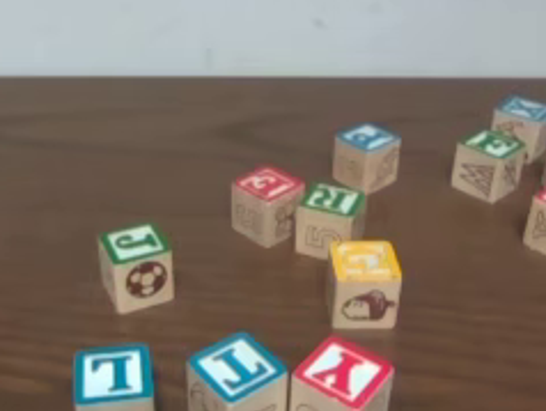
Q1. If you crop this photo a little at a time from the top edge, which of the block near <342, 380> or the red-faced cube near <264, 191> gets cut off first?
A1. the red-faced cube

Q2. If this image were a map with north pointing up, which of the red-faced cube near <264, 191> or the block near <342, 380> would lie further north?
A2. the red-faced cube

